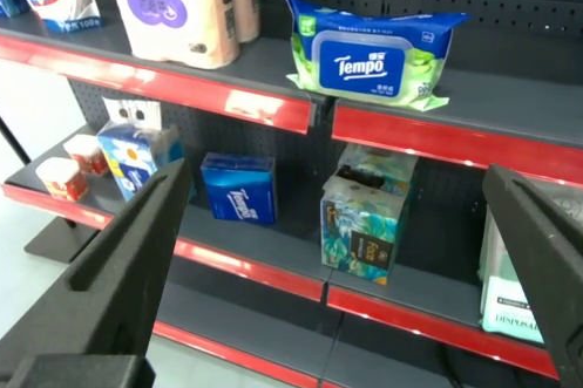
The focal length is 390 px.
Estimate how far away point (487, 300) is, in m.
0.659
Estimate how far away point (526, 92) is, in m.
0.479
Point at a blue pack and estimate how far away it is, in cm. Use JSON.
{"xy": [370, 59], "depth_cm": 42.6}
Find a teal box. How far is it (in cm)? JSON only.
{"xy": [361, 210], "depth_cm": 62.3}
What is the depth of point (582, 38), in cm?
58.6
